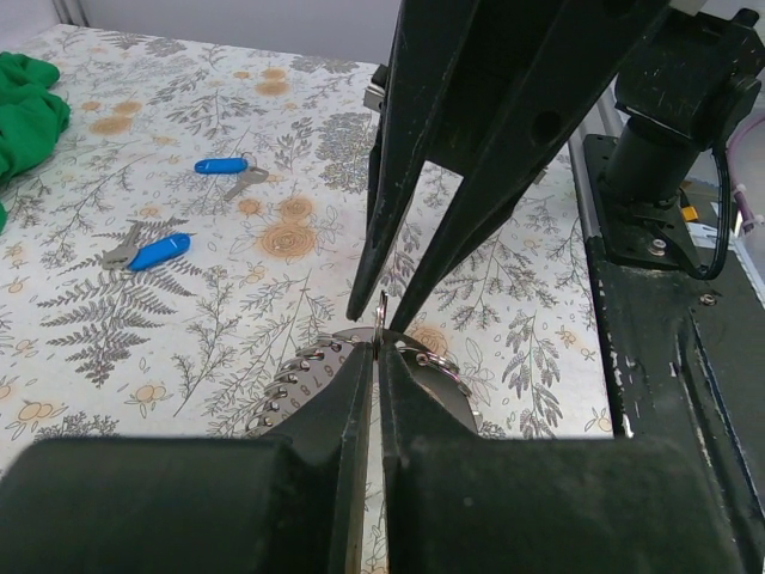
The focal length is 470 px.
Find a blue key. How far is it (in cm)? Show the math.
Location: (173, 245)
Edge pixels: (128, 264), (189, 239)
Apparent span = sqrt((189 - 128)^2 + (264 - 239)^2) = 66 px
Actual span: about 4.5 cm
Distance from the camera = focal length * actual span / apparent span = 470 * 4.5 / 66 = 32.0 cm
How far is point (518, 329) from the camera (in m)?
0.31
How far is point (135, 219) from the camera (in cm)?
37.1
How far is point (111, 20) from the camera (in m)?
0.70
